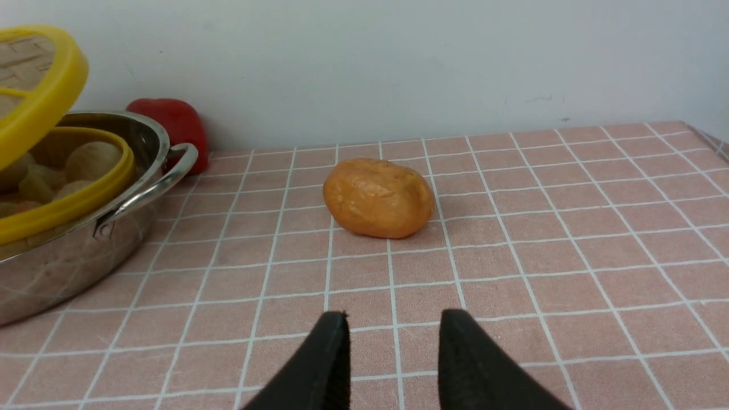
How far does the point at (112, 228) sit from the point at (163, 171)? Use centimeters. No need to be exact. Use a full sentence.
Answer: The distance from the point at (163, 171) to the point at (112, 228) is 6 centimeters.
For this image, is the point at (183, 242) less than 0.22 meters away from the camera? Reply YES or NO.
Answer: NO.
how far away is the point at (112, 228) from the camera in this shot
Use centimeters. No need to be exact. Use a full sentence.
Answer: The point at (112, 228) sits 38 centimeters from the camera.
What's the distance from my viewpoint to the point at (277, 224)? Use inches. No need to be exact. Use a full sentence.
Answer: The z-distance from the camera to the point at (277, 224) is 18 inches.
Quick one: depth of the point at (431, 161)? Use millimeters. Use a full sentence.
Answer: The distance between the lens and the point at (431, 161) is 531 millimeters.
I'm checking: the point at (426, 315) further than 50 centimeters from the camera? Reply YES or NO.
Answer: NO.
